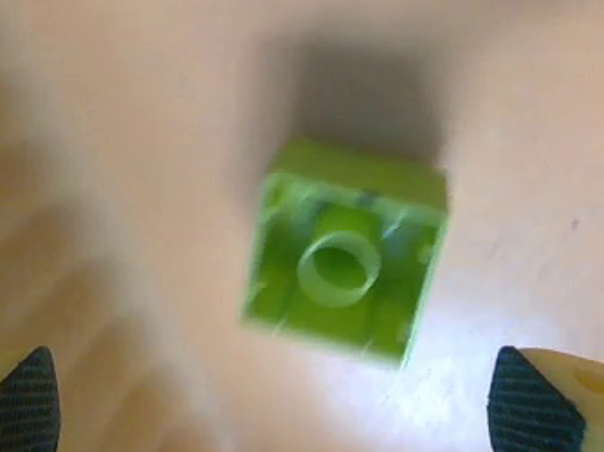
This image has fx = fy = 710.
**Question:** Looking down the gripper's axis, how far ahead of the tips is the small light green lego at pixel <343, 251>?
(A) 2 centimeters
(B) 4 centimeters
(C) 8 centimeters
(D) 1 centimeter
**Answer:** B

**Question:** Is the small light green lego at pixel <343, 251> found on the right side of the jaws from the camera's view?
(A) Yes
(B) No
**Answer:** A

